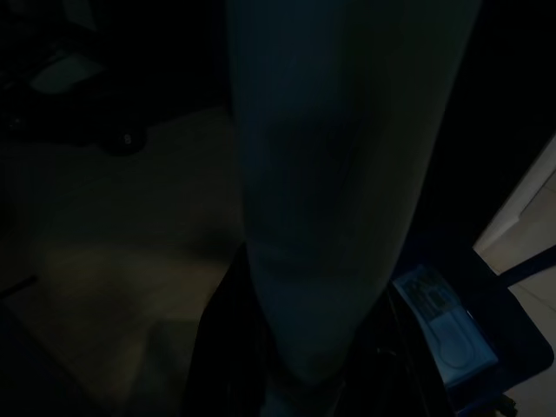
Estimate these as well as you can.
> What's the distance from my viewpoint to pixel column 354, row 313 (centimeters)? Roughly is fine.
7 cm.
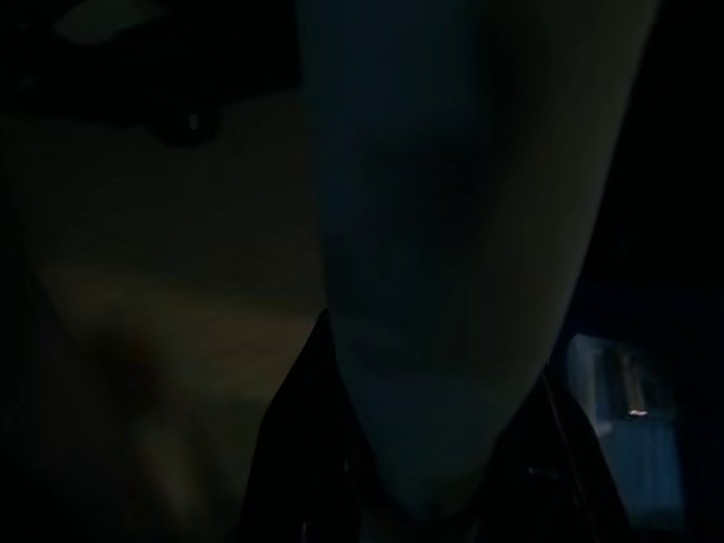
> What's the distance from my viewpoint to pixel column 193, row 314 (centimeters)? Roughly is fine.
88 cm.
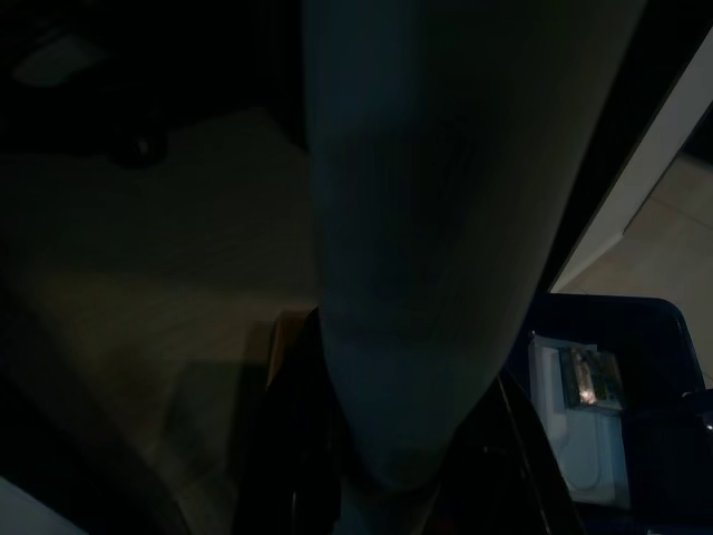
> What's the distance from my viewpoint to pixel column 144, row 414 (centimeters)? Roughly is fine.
80 cm.
